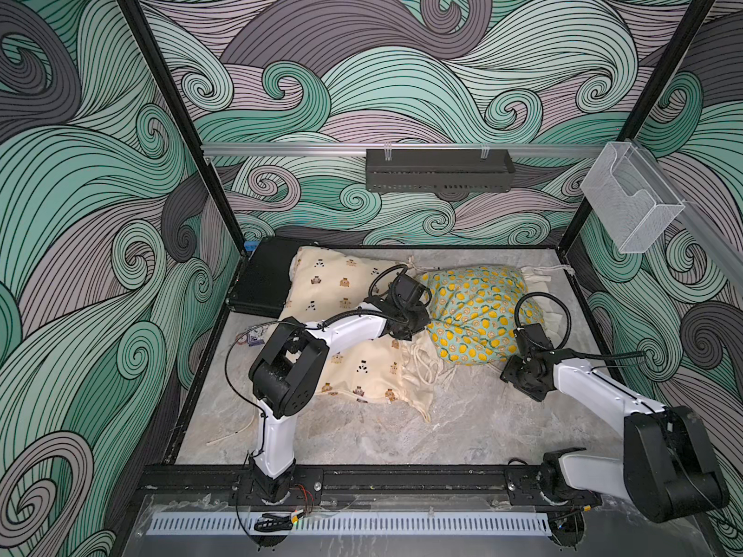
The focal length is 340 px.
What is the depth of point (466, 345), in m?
0.898
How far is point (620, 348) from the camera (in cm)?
98.1
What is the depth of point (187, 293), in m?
0.949
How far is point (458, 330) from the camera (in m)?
0.895
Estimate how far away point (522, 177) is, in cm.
105.0
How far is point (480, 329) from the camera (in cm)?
91.5
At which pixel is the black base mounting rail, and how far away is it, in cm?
(347, 486), 76.2 cm
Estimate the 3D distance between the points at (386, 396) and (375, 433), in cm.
9.0
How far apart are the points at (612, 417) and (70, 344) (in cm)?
90.6
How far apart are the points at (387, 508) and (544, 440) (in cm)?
40.3
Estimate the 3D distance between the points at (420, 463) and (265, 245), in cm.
83.2
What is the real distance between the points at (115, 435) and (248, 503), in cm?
31.0
